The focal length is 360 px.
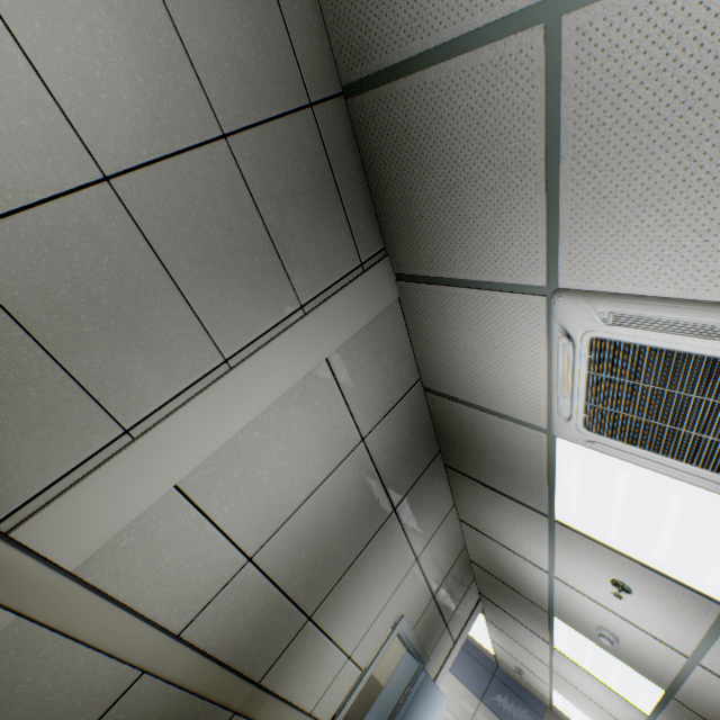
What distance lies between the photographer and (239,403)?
1770mm

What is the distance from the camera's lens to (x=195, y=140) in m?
1.40

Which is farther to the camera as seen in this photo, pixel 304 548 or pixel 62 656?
pixel 304 548

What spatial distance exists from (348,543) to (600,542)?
183 cm

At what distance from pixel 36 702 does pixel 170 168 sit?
2.22 meters

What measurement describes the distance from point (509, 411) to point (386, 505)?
1298 millimetres

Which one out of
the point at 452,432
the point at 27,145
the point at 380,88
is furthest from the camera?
the point at 452,432

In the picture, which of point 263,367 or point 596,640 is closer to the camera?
point 263,367

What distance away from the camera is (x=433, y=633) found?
4.38 meters

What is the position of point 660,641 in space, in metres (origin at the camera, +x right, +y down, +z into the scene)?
(2.36, 2.21, 2.82)

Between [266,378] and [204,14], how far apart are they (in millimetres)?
1466

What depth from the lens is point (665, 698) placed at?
3.35 metres

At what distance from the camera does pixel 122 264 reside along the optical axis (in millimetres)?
1327

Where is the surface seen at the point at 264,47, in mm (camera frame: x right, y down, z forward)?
(-395, -1297, 1495)

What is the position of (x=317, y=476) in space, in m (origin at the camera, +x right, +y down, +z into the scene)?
(-0.27, 0.75, 2.32)

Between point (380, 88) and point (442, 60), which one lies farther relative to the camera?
point (380, 88)

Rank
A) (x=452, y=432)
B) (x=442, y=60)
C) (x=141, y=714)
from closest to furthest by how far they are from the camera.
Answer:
1. (x=442, y=60)
2. (x=141, y=714)
3. (x=452, y=432)

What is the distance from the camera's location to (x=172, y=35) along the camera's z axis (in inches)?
50.2

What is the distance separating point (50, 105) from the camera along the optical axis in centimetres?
111

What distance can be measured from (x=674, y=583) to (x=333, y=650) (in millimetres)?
2496

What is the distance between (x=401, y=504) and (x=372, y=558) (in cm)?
49

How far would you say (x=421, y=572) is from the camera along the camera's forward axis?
3729 mm

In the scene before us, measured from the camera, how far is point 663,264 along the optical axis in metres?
1.32
